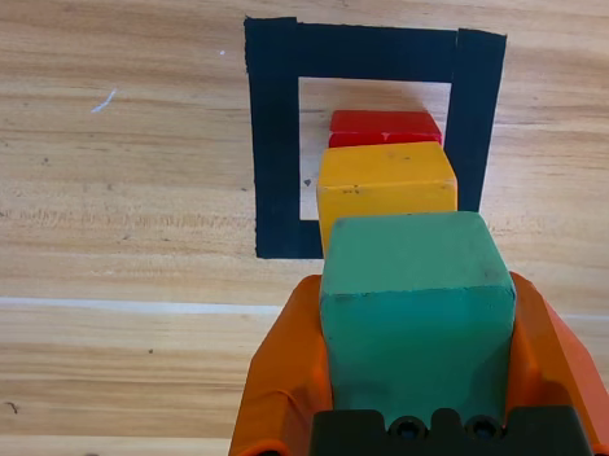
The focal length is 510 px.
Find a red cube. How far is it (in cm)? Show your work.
Pixel: (384, 125)
Edges: (329, 128), (438, 128)
Apparent size = 438 - 329 = 109 px
Real size ≈ 4.0 cm
Depth = focal length * real size / apparent size = 510 * 4.0 / 109 = 18.7 cm
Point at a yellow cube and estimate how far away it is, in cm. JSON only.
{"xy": [388, 184], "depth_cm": 14.6}
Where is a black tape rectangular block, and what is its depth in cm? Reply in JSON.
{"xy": [275, 143], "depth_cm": 21.7}
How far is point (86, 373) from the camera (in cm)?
26.9
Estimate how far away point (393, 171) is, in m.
0.152
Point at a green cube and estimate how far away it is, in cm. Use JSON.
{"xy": [413, 299], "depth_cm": 10.5}
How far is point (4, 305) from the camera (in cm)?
24.8
